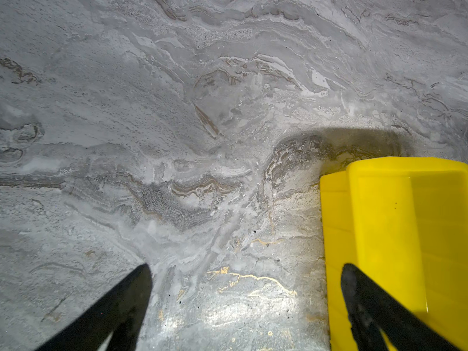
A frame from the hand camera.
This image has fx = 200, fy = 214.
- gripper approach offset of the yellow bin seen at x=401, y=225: 16.6 centimetres
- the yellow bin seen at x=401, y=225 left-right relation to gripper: right
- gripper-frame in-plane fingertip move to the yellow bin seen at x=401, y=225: right 23.7 centimetres and down 12.3 centimetres
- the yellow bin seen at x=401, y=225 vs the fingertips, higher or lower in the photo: higher
